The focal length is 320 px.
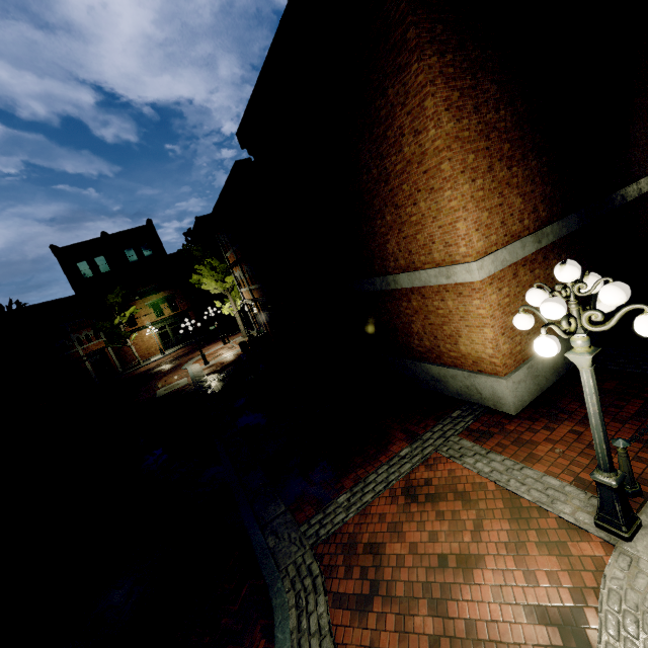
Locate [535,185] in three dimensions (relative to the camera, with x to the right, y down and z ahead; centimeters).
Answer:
(476, -312, 731)

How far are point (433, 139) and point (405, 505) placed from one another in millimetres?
6881

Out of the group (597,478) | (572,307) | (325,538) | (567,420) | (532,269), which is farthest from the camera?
(532,269)

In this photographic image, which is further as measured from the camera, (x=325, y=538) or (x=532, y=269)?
(x=532, y=269)

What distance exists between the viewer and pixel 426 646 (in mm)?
3947

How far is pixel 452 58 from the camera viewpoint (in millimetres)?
6086

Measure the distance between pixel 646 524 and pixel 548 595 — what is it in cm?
166

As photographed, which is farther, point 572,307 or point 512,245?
point 512,245

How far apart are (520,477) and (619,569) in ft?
5.61

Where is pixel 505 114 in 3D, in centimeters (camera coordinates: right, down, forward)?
(381, -438, 679)

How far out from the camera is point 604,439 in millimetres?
3988

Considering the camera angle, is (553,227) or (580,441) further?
(553,227)

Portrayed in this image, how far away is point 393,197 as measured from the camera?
25.4 feet

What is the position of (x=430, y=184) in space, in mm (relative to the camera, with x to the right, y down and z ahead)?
(2205, -2874, 6688)

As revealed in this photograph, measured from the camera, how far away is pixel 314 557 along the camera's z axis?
5520mm

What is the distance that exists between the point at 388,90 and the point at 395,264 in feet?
12.5

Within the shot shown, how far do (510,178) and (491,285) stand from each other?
2.35 metres

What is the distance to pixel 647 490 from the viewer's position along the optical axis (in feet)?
15.3

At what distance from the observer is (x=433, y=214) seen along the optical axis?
6922 mm

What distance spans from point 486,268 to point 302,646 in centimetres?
690

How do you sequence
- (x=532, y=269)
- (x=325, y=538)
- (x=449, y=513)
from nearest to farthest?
(x=449, y=513) < (x=325, y=538) < (x=532, y=269)

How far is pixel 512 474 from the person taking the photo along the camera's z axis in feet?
18.7

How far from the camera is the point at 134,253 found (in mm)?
39062
